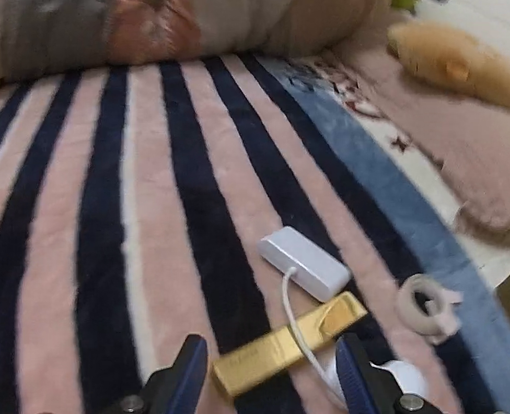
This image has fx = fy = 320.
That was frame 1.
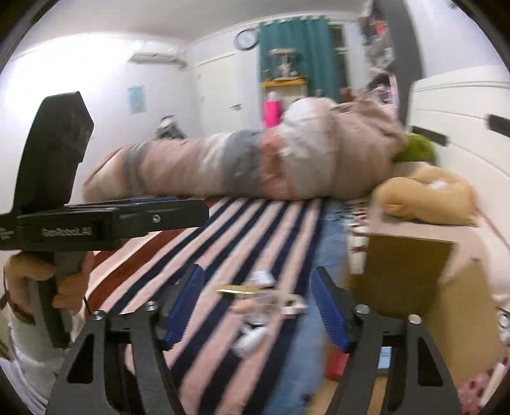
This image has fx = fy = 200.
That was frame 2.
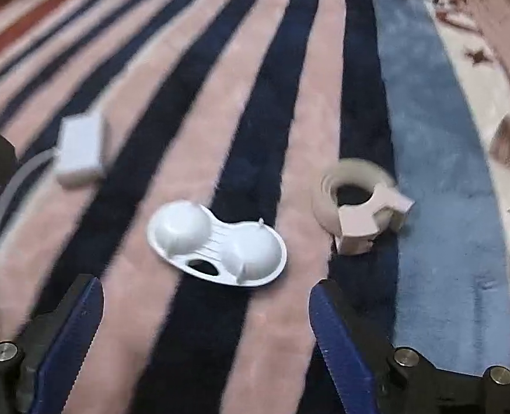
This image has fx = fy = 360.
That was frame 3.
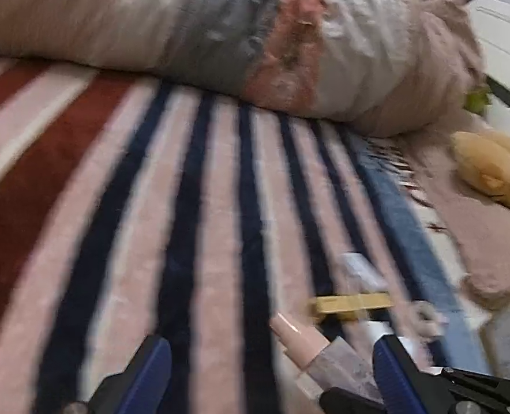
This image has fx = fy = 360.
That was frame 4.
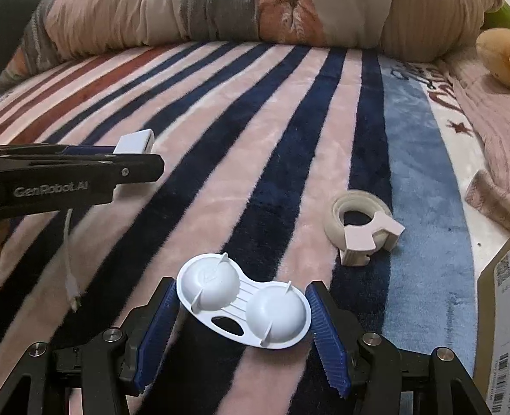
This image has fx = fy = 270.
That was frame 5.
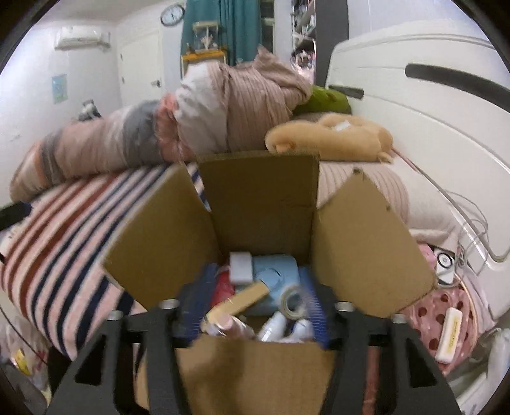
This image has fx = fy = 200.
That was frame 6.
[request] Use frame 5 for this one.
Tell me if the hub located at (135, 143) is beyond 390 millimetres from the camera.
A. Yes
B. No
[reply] B
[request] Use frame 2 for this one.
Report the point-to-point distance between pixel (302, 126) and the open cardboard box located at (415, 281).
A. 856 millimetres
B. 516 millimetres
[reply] B
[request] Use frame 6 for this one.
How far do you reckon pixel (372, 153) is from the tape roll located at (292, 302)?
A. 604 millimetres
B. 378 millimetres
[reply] B
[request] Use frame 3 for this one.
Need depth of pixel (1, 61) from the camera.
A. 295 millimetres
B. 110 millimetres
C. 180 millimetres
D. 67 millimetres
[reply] A
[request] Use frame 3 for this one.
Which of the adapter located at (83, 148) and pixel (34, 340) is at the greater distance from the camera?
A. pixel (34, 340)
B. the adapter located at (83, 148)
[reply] B
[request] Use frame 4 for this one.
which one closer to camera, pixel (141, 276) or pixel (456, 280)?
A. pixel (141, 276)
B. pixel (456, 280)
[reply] A
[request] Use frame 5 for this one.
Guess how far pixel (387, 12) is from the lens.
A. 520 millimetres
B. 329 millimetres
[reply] B
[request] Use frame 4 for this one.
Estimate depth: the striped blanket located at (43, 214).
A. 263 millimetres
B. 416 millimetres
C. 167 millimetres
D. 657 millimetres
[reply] A
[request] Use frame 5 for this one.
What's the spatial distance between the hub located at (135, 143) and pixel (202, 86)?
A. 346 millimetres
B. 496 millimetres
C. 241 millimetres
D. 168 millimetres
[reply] D
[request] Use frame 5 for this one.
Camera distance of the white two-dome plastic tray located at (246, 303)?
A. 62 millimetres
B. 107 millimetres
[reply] B
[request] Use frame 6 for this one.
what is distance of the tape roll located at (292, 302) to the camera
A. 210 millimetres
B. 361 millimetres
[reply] A
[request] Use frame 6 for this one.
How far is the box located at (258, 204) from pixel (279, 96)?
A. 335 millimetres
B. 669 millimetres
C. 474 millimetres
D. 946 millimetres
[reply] C
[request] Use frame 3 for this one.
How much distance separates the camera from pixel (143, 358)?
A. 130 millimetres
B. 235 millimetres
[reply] A
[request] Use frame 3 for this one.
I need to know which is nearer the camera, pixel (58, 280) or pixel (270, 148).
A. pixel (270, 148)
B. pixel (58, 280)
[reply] B
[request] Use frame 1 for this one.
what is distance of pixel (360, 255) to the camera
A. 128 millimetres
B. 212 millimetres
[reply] B
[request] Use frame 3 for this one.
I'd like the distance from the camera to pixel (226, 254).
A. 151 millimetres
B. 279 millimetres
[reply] A
